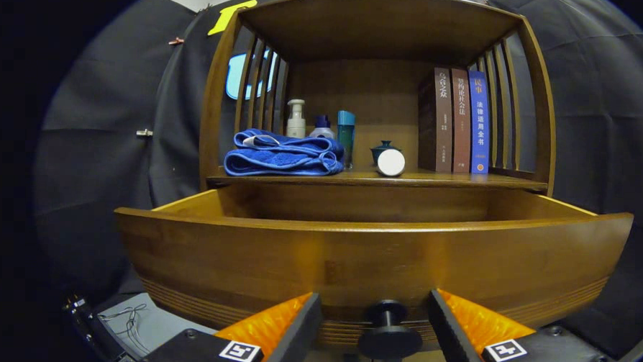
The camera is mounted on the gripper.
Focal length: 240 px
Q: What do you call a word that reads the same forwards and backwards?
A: It is called a palindrome.
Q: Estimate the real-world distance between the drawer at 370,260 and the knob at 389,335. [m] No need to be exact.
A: Best guess: 0.05 m.
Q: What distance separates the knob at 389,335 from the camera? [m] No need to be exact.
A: It's roughly 0.10 m from the lens.
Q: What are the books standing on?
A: A wooden shelf.
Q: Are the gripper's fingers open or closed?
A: Open, with a gap between them.
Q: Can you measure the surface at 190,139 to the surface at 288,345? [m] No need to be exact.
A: Just about 1.30 m.
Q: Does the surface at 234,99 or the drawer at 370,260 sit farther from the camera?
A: The surface at 234,99 is further.
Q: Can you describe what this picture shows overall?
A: A wooden cabinet with slatted sides holds a folded blue cloth, several bottles, a small dark lidded pot, a round white object and three upright books. Below the shelf is a curved wooden piece with a dark round knob, and two gripper fingers with orange parts reach in from the bottom. Dark fabric hangs around the cabinet.
